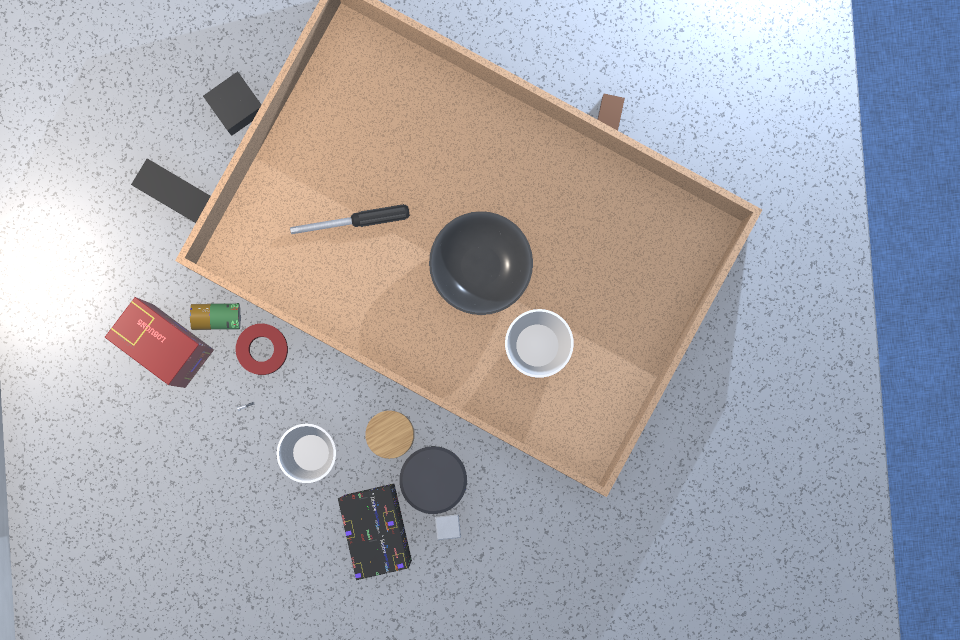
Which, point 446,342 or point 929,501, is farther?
point 929,501

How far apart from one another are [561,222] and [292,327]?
14.47 inches

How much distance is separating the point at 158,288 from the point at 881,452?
94.2 cm

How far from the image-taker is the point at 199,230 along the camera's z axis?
281.2cm

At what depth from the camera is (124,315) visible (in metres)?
2.756

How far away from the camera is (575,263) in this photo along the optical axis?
2.930 metres

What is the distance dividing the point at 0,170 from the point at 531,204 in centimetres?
67.8

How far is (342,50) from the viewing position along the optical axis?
2.942 metres

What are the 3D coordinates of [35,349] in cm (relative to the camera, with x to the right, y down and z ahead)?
(-56.4, 3.7, 292.3)

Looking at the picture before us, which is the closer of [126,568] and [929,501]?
[126,568]

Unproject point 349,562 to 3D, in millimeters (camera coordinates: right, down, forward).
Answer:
(-165, 307, 2913)

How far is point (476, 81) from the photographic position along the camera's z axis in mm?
2941

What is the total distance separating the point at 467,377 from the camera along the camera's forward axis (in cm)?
292.2

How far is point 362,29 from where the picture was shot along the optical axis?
9.656ft

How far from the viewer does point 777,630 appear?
2.912m

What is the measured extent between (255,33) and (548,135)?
1.302 feet
